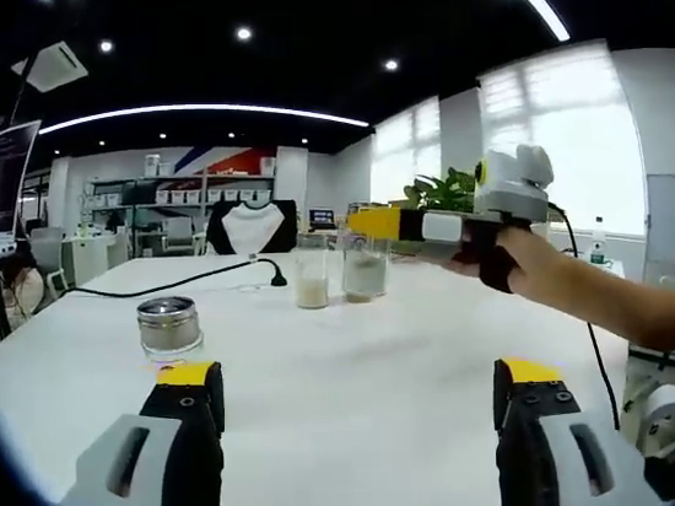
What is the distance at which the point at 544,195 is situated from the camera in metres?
0.17

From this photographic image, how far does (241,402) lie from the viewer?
175 millimetres

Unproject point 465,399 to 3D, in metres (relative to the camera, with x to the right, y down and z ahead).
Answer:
(0.105, 0.124, 0.171)

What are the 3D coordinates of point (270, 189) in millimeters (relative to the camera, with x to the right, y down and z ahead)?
(-1380, -1280, 5054)

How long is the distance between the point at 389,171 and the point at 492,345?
158.94 inches

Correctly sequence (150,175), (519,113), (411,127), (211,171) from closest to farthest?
1. (519,113)
2. (411,127)
3. (150,175)
4. (211,171)

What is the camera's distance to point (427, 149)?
10.314 feet

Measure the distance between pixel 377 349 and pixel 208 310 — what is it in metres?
0.28

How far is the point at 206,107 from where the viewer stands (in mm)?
2982

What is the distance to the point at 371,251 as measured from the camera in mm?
236

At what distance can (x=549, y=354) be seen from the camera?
0.21 metres

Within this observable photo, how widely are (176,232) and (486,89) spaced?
5073 millimetres

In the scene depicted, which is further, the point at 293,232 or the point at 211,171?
the point at 211,171

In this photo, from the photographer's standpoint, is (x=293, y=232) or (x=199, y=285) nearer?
(x=199, y=285)

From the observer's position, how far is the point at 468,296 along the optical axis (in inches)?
18.86

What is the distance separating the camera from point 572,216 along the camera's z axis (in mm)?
1508

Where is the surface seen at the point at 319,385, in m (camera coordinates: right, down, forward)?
(-0.018, 0.118, 0.210)

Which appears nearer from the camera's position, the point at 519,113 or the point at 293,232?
the point at 293,232

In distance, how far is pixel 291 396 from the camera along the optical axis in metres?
0.19

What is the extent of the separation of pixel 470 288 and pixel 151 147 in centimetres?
610.9

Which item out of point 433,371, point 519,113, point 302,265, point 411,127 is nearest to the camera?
point 433,371

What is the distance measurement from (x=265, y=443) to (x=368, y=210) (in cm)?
21.0

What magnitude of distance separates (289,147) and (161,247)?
334.2 centimetres
